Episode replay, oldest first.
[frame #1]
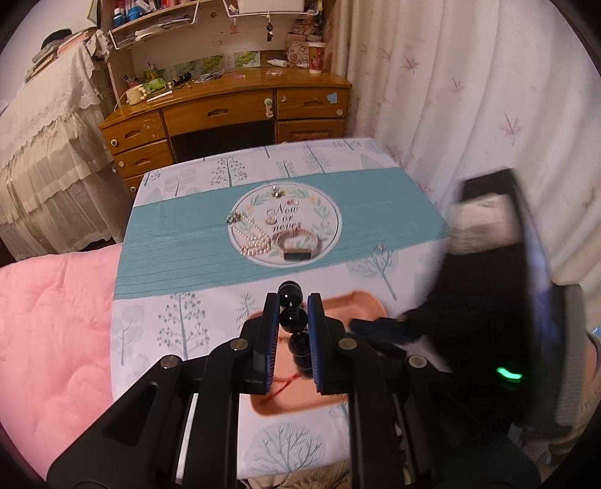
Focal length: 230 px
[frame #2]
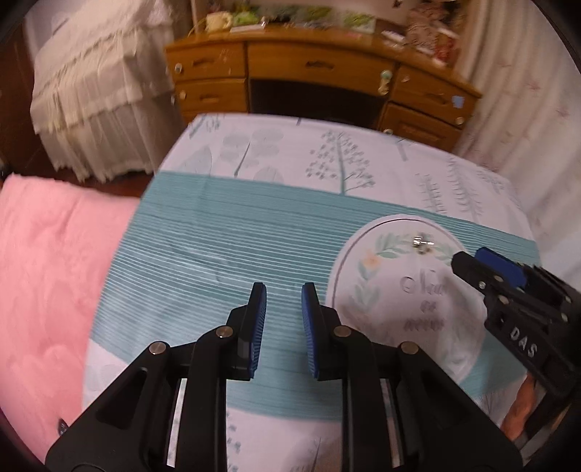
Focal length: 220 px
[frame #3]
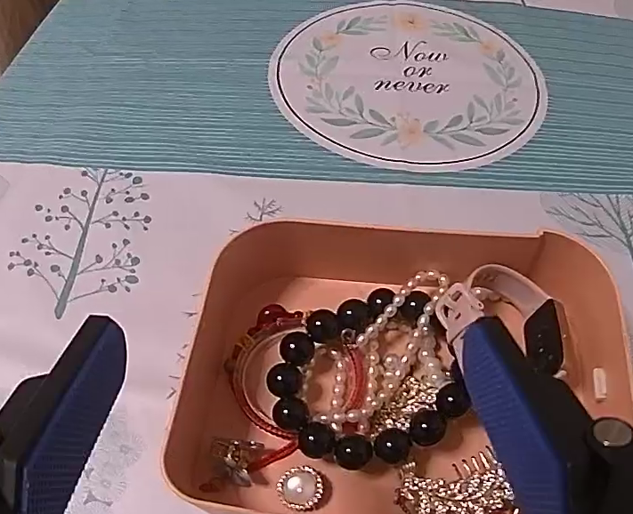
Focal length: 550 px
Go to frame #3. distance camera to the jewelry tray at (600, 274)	22.6 cm
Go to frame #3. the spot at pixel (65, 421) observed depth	8.5 cm
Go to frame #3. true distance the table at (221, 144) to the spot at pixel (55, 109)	14.3 cm
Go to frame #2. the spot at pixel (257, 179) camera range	26.2 cm
